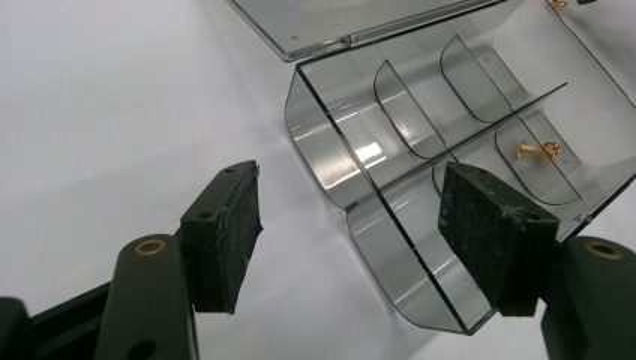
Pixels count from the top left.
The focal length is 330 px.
[request] From the camera, how far is the surface at (165, 144)? A rough figure will do.
[reply] Looks like 15 centimetres.
[request] Is the surface at (342, 210) or is the surface at (609, 107) the farther one from the camera?
[reply] The surface at (609, 107) lies farther out.
[request] Estimate depth: the surface at (311, 23). A rough figure will do.
[reply] Depth: 20 centimetres.
[request] Check which of the surface at (360, 84) and the surface at (500, 288) is farther from the camera.
[reply] The surface at (360, 84) lies farther out.
[request] What's the depth of the surface at (378, 150) in this frame? A rough figure will do.
[reply] I'd say 18 centimetres.
